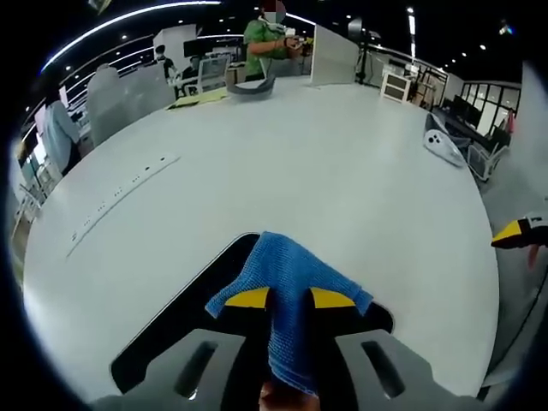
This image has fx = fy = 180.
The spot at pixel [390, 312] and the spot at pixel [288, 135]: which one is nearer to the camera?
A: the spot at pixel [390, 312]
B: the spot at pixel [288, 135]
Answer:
A: the spot at pixel [390, 312]
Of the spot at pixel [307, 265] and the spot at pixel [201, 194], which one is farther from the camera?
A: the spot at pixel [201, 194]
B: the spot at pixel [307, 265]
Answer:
A: the spot at pixel [201, 194]
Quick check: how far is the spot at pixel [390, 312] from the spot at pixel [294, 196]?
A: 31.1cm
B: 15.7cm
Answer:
B: 15.7cm
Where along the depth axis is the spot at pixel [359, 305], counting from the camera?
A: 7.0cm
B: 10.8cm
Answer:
B: 10.8cm
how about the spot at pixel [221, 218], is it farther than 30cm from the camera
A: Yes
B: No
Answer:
B: No
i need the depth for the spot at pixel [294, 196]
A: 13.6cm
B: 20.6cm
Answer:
B: 20.6cm
